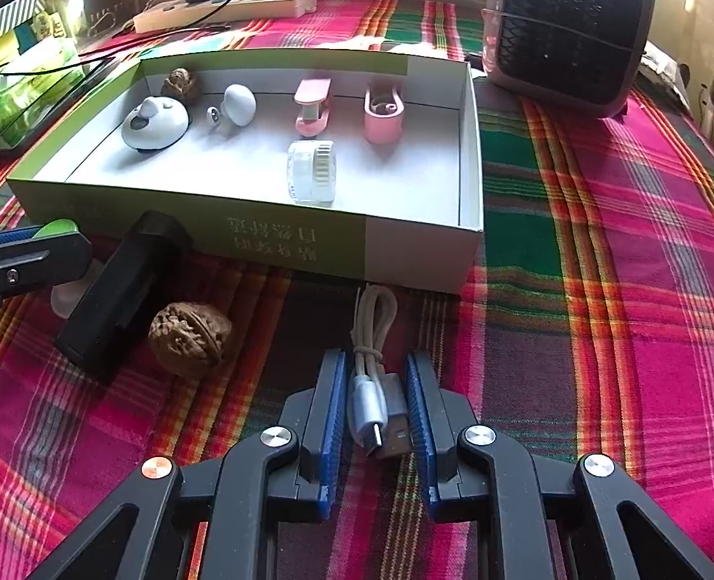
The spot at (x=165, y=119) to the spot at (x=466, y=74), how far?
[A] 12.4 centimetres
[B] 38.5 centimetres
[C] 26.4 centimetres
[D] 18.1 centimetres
D
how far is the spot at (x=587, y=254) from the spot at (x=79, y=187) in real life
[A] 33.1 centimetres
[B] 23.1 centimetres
B
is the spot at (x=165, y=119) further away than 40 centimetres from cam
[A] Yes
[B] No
B
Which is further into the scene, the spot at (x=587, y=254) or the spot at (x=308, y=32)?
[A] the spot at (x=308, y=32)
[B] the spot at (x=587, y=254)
A
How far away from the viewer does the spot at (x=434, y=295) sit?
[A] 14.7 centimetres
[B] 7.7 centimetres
A
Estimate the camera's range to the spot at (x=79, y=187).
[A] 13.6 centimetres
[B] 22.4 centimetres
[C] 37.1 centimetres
A
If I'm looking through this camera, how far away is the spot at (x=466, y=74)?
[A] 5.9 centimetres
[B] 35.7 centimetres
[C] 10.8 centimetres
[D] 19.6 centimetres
D
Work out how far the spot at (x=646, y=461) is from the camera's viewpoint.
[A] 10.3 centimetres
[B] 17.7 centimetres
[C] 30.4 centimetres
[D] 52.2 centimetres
A
